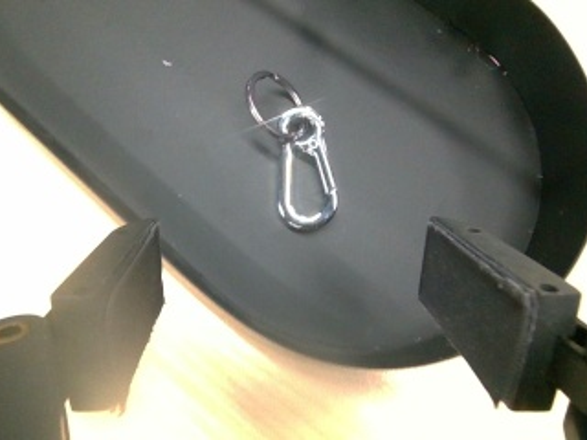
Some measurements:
(1) Which has the larger depth value, pixel column 66, row 345 or pixel column 507, row 235? Answer in a sentence.
Solution: Pixel column 507, row 235 is deeper.
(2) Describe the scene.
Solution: A shiny silver carabiner with a metal ring attached lies in a black tray with rounded corners. The tray rests on a light, wood-like surface. Two dark gripper fingers are visible at the lower left and right.
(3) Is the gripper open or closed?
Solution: It's open.
(4) How much distance separates the camera from the silver carabiner clip located at column 299, row 162, in inches? Tell me briefly.
Solution: Close to 6.5 in.
(5) Which is the closer of the two, pixel column 569, row 237 or pixel column 494, row 228? Tell me briefly.
Solution: Should be pixel column 569, row 237.
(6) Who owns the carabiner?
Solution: I can't tell from the photo who owns it.
